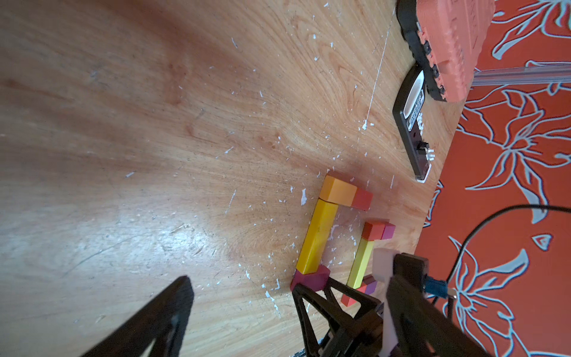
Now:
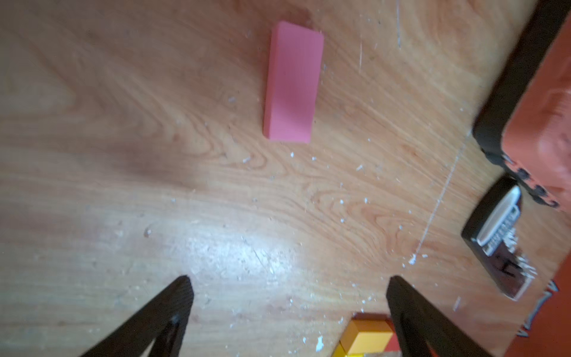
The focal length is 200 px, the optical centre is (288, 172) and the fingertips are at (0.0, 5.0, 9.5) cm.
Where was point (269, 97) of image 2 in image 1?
out of view
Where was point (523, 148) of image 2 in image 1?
[428, 7]
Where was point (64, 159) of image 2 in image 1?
out of view
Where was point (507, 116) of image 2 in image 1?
out of view
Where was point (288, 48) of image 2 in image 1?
out of view
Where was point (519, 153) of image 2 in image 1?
[426, 16]
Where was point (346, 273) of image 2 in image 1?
[321, 121]
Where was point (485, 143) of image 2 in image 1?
[405, 17]
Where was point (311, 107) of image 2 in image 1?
out of view
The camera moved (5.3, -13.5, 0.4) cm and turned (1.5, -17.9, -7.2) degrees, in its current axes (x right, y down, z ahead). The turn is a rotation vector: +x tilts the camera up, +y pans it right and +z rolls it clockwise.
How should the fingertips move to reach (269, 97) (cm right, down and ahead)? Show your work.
In image 1: out of view, so can't triangulate
Estimated depth ≈ 11.9 cm
Right of the camera ≈ -1.1 cm
Down from the camera ≈ -4.2 cm
Offset = (right, down, depth) − fingertips = (-1.1, -4.2, 11.9) − (0.0, 5.0, 9.5) = (-1.1, -9.2, 2.4) cm
Between the fingers? no
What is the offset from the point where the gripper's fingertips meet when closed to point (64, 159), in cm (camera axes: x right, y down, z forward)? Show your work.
In image 1: out of view, so can't triangulate
Estimated depth ≈ 10.1 cm
Right of the camera = (x − centre x) × depth / focal length = (64 − 288) × 10.1 / 200 = -11.3 cm
Down from the camera = (y − centre y) × depth / focal length = (159 − 172) × 10.1 / 200 = -0.7 cm
Offset = (right, down, depth) − fingertips = (-11.3, -0.7, 10.1) − (0.0, 5.0, 9.5) = (-11.3, -5.7, 0.6) cm
Between the fingers? no
